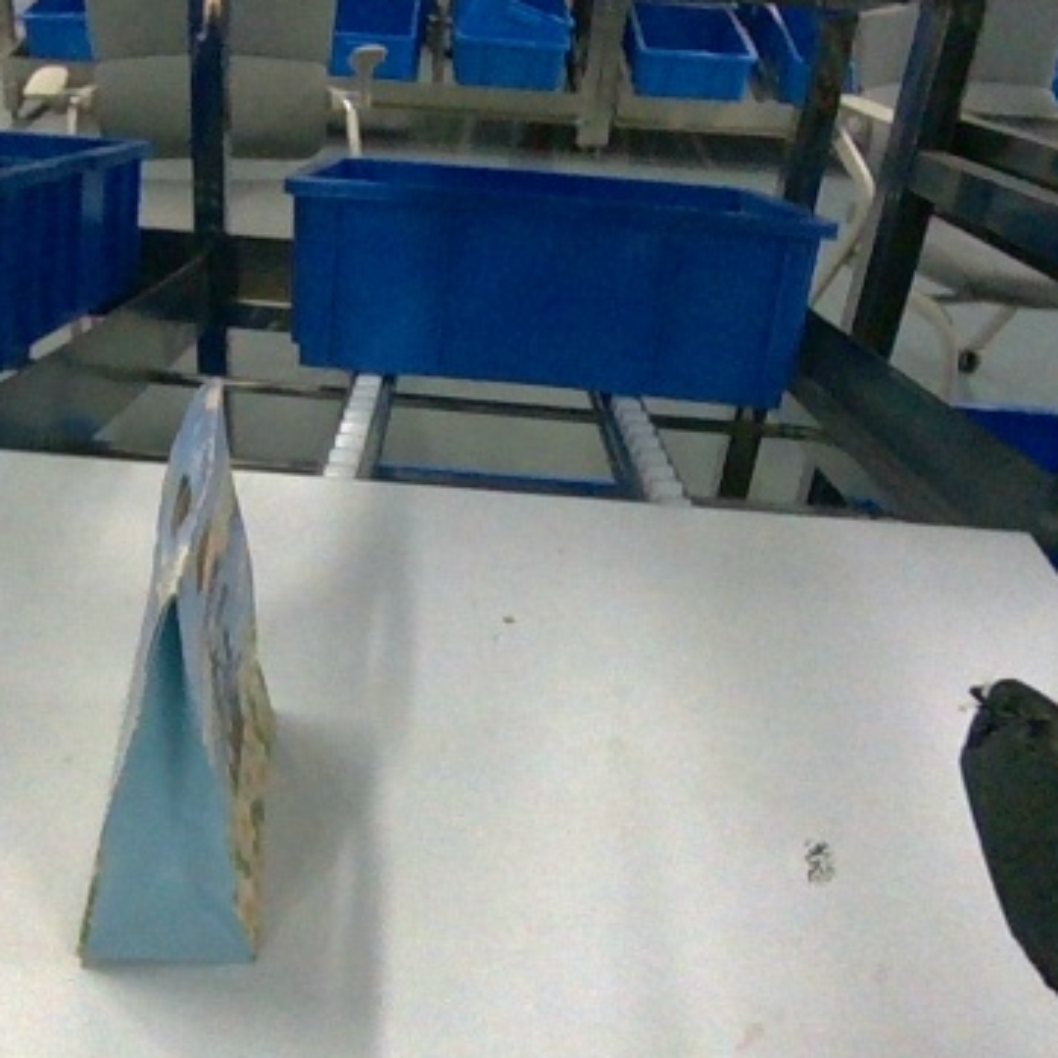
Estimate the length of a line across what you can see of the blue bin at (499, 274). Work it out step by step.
Physical span ≈ 43.1 cm
Opposite edges: (294, 256), (803, 302)
Span in the image = √((803 − 294)² + (302 − 256)²) = 511 px
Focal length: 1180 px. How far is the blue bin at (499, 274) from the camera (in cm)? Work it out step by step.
Distance = focal length × physical span ÷ span in the image = 1180 × 43.1 ÷ 511 = 99.5 cm
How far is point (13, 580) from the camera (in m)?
0.56
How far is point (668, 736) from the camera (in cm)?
47.8
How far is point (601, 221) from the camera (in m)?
0.98
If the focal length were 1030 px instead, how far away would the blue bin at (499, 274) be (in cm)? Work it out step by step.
Distance = focal length × physical span ÷ span in the image = 1030 × 43.1 ÷ 511 = 86.9 cm
